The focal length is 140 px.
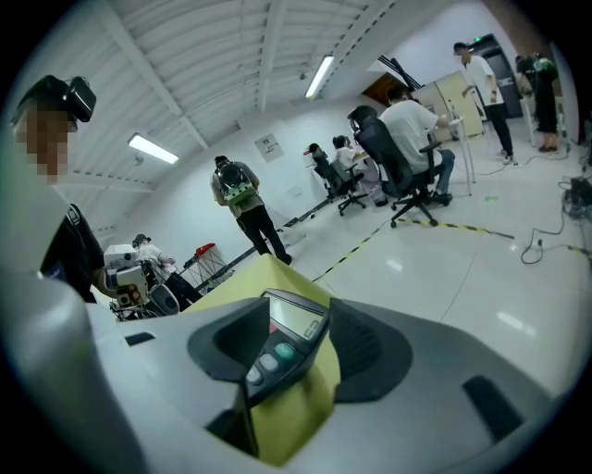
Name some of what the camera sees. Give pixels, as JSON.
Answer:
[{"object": "calculator", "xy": [294, 327]}, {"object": "mat", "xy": [296, 408]}]

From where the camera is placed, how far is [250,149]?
2815 millimetres

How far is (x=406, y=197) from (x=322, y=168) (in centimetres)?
125.7

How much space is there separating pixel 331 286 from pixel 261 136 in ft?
10.990

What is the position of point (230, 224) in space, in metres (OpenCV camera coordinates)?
(-1.561, -0.179, 3.067)

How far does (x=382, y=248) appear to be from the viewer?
1140 mm

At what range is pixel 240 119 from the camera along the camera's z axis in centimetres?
261.6

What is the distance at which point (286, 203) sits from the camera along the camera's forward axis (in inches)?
126.33

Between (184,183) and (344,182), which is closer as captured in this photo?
(344,182)

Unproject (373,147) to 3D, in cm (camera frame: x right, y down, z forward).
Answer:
(62.5, -70.0, 97.2)

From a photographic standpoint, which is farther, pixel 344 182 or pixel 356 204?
pixel 356 204

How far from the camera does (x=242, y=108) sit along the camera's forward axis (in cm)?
233.4

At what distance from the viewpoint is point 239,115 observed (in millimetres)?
2481

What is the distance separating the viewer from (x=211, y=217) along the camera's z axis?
2.916 metres

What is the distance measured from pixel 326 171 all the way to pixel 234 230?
2397 millimetres

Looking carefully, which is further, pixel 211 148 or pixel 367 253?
pixel 211 148

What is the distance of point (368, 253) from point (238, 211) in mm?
1560

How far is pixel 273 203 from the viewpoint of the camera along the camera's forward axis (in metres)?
3.127
